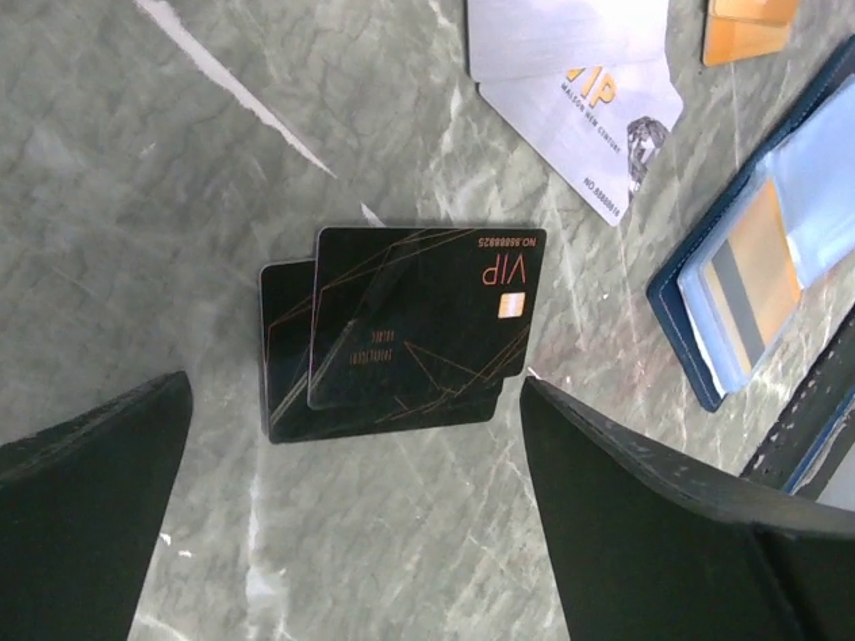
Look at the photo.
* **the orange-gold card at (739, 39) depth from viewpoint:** 0.22 metres.
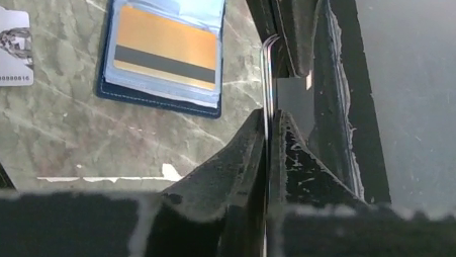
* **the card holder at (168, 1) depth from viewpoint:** 0.38 metres.
